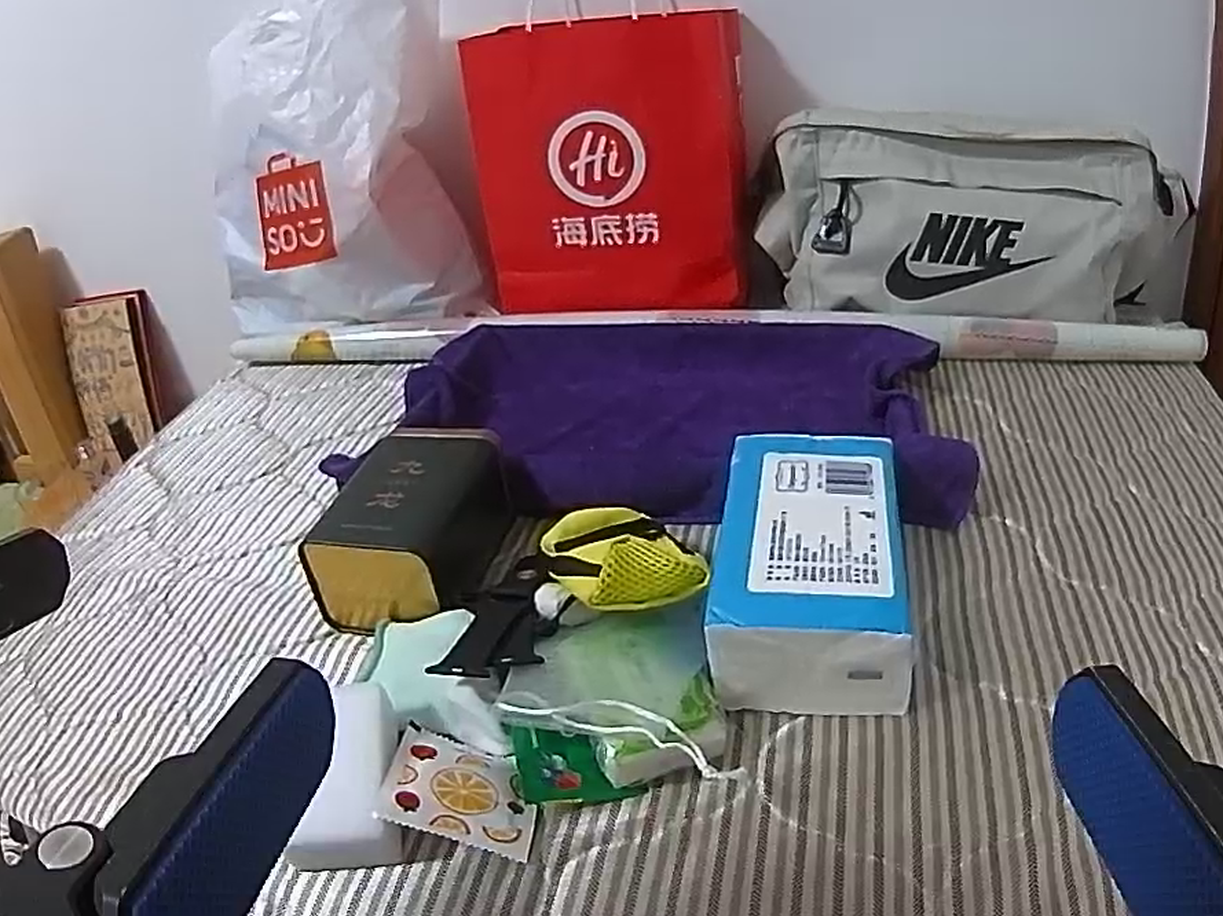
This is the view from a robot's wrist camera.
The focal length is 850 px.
Question: The purple cloth at (604, 416) is the target. Which way does the blue box at (810, 627) have to move in the image to reach it, right or left?
Answer: left

Question: Can you tell me if the blue box at (810, 627) is too wide for a gripper that opens to 0.04 m? Write 1 for yes and 0 for no.
Answer: 1

Question: Looking at the blue box at (810, 627), would the purple cloth at (604, 416) have to come closer to the camera or go farther from it to end up there?
Answer: closer

Question: Relative to the photo, should the blue box at (810, 627) be pushed down or up so it arrives at the purple cloth at (604, 416)?
Answer: up

